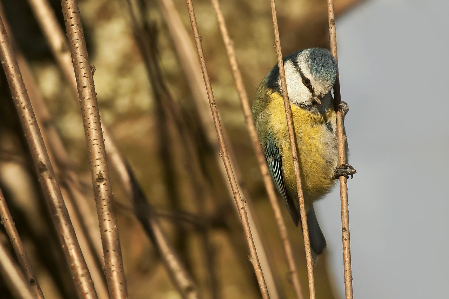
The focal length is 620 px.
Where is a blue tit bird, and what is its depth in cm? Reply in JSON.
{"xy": [307, 130], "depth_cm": 29.5}
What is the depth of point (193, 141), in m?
0.36
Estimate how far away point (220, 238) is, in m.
0.36
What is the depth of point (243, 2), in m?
0.40
